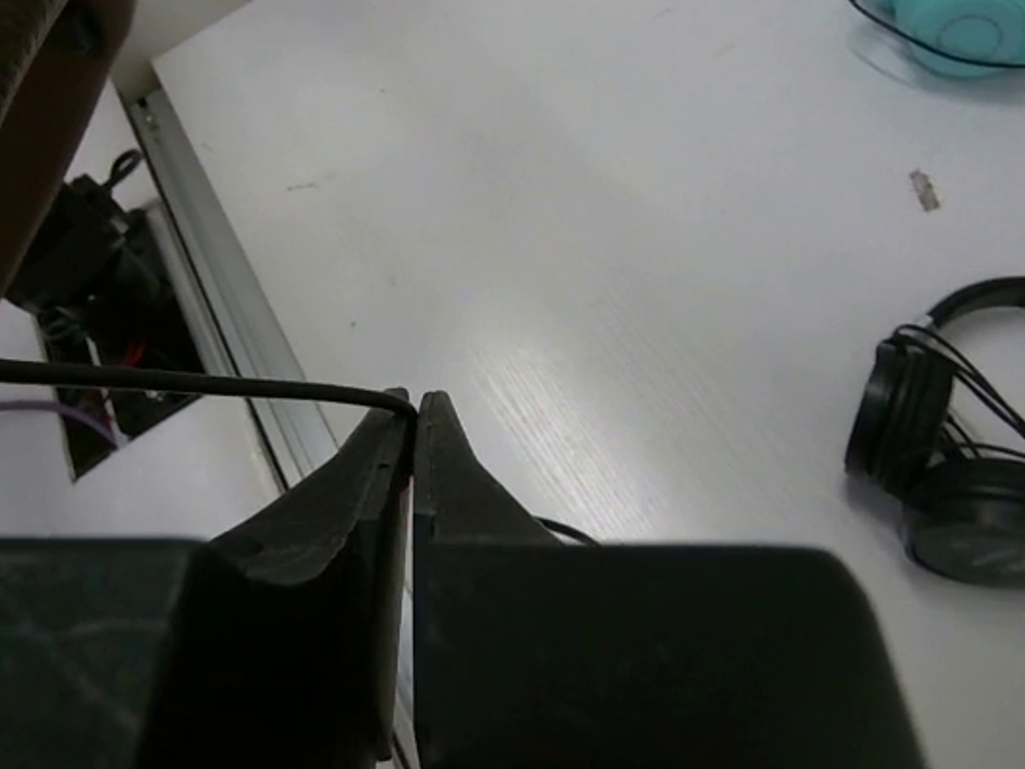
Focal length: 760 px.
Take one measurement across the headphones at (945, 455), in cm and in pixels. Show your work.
Physical size: about 13.8 cm
Edge pixels: (945, 298), (945, 576)
Apparent size = 576 - 298 = 278 px
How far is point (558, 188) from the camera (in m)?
0.52
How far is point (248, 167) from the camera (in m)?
0.62
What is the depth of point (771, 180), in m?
0.48
